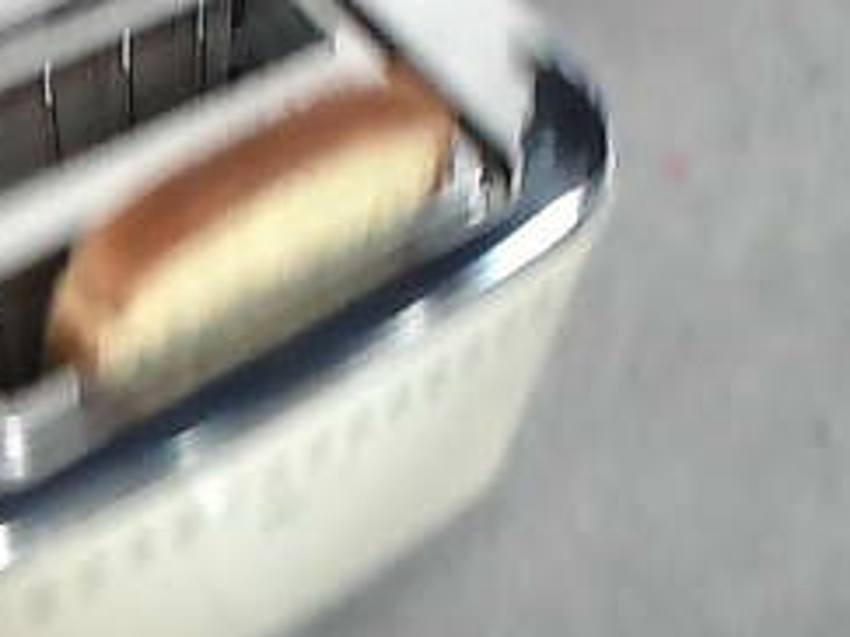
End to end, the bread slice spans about four inches.
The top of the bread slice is nine inches above the work surface.
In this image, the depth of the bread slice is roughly fourteen inches.
